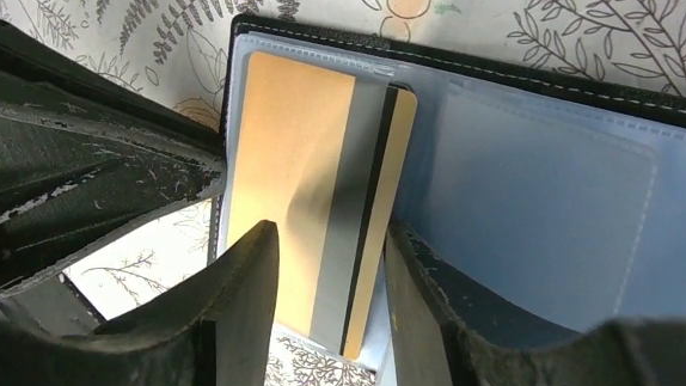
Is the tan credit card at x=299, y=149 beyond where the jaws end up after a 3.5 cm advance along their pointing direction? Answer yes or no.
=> No.
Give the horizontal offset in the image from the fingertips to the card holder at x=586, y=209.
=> Just about 59 mm to the right.
